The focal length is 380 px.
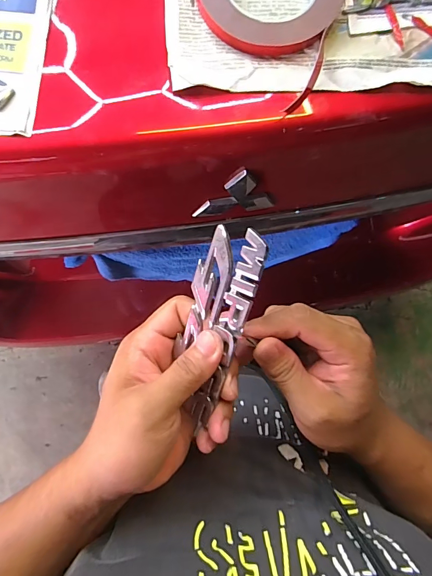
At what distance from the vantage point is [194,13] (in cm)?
31.3

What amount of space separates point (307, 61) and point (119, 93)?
16.2 cm

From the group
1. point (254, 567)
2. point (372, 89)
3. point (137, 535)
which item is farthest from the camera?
point (372, 89)

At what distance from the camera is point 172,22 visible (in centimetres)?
30.9

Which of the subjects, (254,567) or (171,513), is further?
(171,513)

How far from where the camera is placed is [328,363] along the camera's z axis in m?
0.27

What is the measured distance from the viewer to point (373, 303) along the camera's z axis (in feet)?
4.96

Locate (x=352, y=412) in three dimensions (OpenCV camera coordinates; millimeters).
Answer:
(87, 81, 265)

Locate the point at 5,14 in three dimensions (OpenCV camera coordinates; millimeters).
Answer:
(-184, -240, 296)

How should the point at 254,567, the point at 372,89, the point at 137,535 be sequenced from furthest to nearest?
the point at 372,89
the point at 137,535
the point at 254,567

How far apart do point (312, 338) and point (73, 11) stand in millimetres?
335

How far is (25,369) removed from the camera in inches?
53.01

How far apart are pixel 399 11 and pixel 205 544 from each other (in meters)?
0.45

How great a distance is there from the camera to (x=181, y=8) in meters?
0.31

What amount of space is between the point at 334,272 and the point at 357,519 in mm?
559

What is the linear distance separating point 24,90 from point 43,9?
0.259ft

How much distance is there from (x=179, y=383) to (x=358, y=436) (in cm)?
13.7

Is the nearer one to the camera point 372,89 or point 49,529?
point 49,529

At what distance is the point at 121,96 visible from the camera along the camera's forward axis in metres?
0.30

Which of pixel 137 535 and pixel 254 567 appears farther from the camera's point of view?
pixel 137 535

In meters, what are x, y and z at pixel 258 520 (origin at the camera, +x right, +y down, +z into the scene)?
(0.027, 0.161, 0.278)

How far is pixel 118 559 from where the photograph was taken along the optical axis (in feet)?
0.84

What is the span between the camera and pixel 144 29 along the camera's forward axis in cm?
30.8
